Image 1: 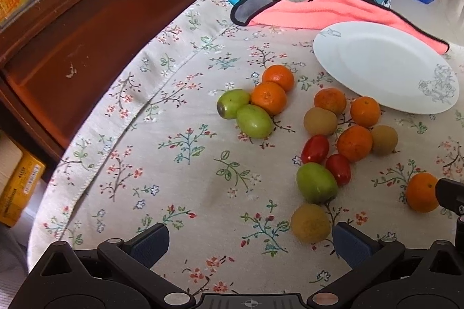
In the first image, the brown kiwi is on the right.
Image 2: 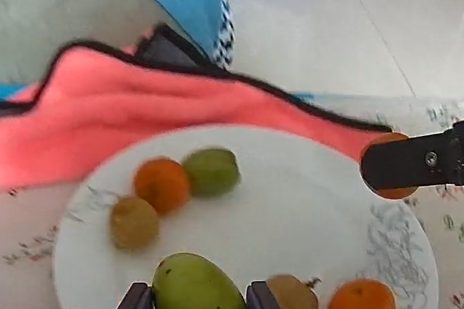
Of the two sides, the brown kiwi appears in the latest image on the left.
